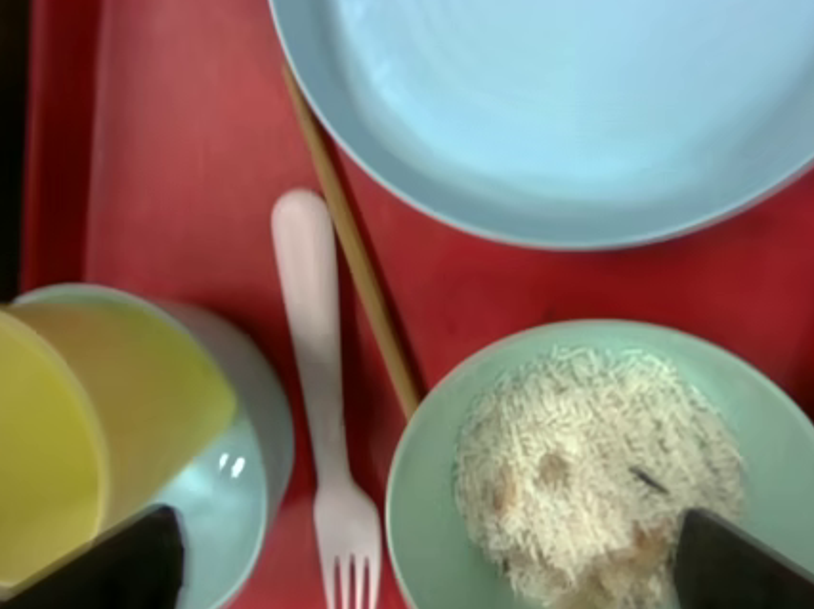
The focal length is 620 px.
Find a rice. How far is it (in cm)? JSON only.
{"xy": [597, 447], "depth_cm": 19.4}
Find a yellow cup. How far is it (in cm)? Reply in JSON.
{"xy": [16, 380], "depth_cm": 16.6}
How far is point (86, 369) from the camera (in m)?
0.152
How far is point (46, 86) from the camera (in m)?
0.215
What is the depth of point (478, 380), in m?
0.195
